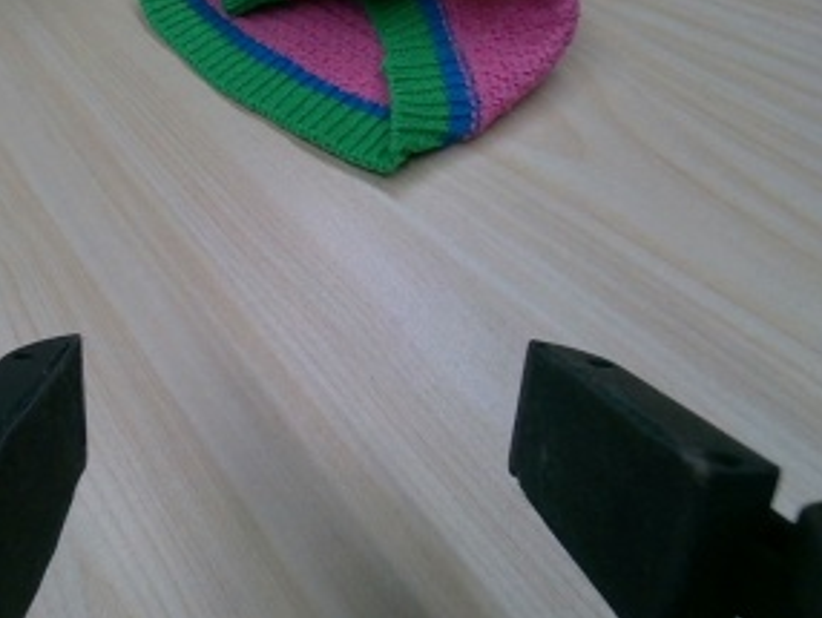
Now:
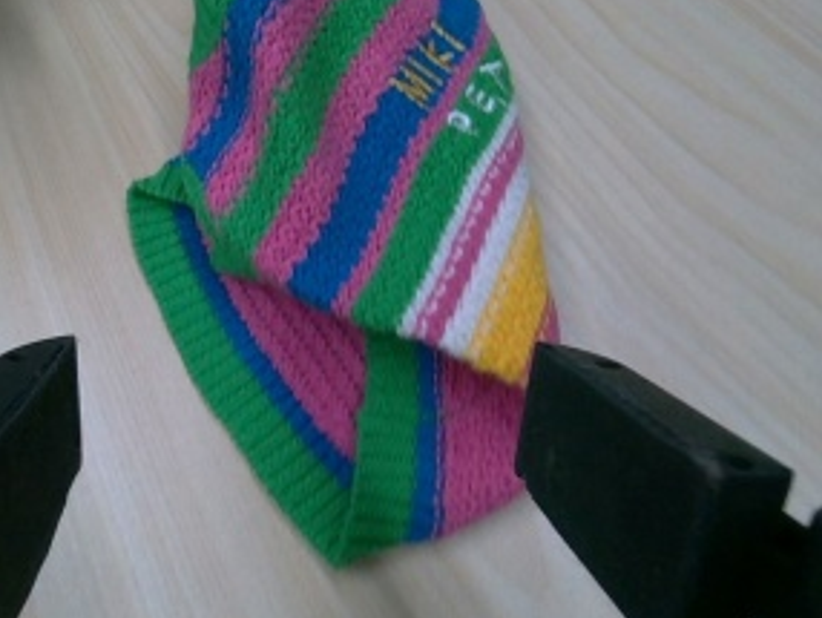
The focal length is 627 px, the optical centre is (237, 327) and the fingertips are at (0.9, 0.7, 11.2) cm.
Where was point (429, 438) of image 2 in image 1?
[451, 59]
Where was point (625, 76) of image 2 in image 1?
out of view
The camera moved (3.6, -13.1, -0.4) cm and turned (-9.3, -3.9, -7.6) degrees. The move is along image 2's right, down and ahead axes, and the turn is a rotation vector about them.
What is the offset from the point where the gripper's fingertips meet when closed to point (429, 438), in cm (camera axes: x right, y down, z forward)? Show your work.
Match in image 1: (451, 59)
Lens distortion: small
Corrected for the turn = (451, 59) rotated by (9.3, 3.9, 7.6) degrees = (566, -43)
Shift in y = -43 − 438 = -481 px
Pixels from centre = -43 − 327 = -370 px
Depth = (focal length × move down − pixels from centre × move ahead) ÷ shift = (627 × (-13.1) − (-370) × (-0.4)) ÷ (-481) = (-8213.7 − 148) ÷ (-481) = -8361.7 ÷ (-481) = 17.4 cm
Right of the camera = (x − centre x) × depth ÷ focal length = (429 − 237) × 17.4 ÷ 627 = 5.3 cm
Down from the camera = (y − centre y) × depth ÷ focal length = (438 − 327) × 17.4 ÷ 627 = 3.1 cm
Offset = (right, down, depth) − fingertips = (5.3, 3.1, 17.4) − (0.9, 0.7, 11.2) = (4.4, 2.4, 6.2) cm
Would closing now pinch that exact spot? no
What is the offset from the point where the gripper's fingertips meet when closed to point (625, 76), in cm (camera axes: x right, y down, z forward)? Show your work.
Match in image 1: out of view, so can't triangulate
Estimated depth ≈ 21.3 cm
Right of the camera = (x − centre x) × depth ÷ focal length = (625 − 237) × 21.3 ÷ 627 = 13.2 cm
Down from the camera = (y − centre y) × depth ÷ focal length = (76 − 327) × 21.3 ÷ 627 = -8.5 cm
Offset = (right, down, depth) − fingertips = (13.2, -8.5, 21.3) − (0.9, 0.7, 11.2) = (12.3, -9.2, 10.1) cm
Would closing now pinch that exact spot? no
